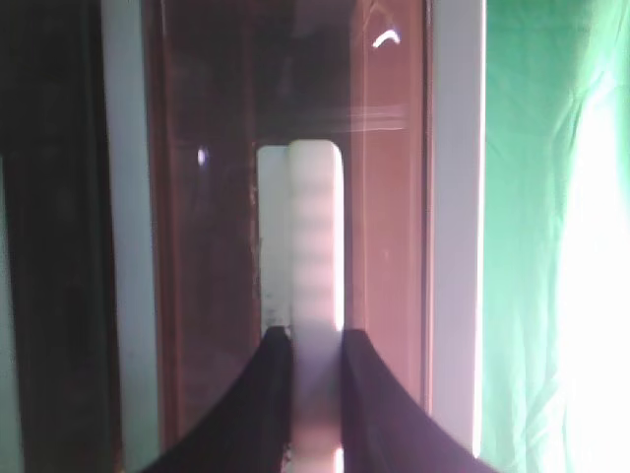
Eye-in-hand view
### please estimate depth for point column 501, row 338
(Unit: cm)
38.2 cm

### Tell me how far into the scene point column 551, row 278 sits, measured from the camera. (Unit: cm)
37.2 cm

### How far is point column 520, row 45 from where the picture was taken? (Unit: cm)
34.6 cm

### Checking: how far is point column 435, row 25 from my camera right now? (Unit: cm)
13.0 cm

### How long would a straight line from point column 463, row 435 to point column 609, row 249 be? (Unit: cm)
29.7 cm

